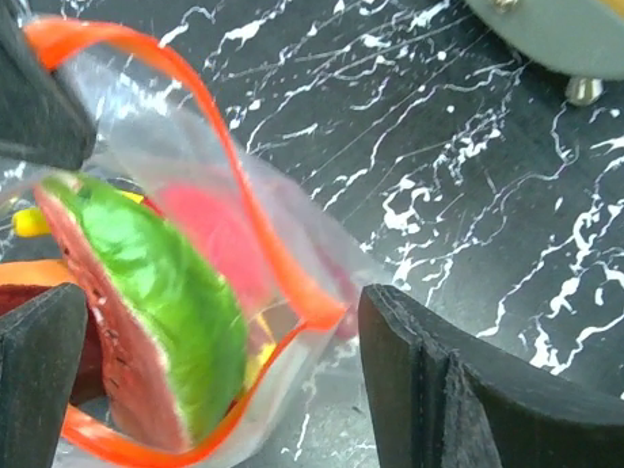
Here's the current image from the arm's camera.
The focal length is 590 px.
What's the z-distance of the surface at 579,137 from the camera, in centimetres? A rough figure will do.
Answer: Around 45 cm.
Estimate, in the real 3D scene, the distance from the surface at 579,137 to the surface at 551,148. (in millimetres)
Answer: My estimate is 25 mm.
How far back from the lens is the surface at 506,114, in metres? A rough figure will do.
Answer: Somewhere near 0.45 m.
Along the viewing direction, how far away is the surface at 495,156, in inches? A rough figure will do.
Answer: The surface at 495,156 sits about 17 in away.
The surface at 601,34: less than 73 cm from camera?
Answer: Yes
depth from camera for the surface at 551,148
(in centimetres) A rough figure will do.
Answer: Its depth is about 45 cm.
